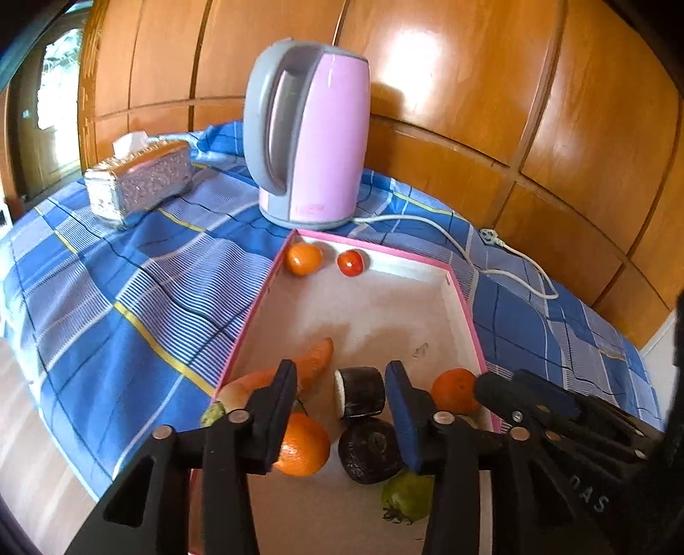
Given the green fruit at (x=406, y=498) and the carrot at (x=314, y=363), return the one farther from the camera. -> The carrot
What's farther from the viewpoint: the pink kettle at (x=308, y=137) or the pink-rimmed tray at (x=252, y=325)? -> The pink kettle
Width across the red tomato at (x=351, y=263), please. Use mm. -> 28 mm
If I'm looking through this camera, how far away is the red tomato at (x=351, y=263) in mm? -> 268 mm
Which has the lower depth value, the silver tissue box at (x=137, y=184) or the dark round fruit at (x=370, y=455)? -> The dark round fruit
